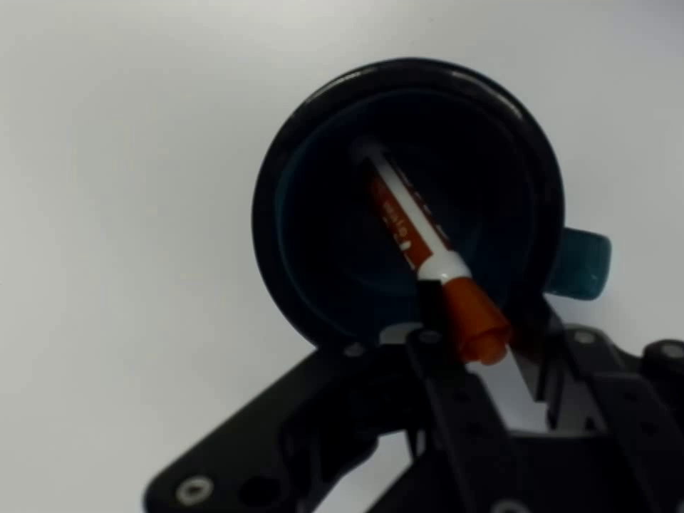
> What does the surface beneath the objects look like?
It is a plain, pale surface that appears white or light grey.
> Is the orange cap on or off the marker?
The orange cap is on the marker.
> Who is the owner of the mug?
The photo cannot show that.
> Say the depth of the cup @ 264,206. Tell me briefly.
Estimated at 6.5 inches.
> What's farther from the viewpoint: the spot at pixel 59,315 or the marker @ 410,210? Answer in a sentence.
It would be the spot at pixel 59,315.
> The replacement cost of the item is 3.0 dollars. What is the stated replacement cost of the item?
The stated replacement cost is 3.0 dollars.
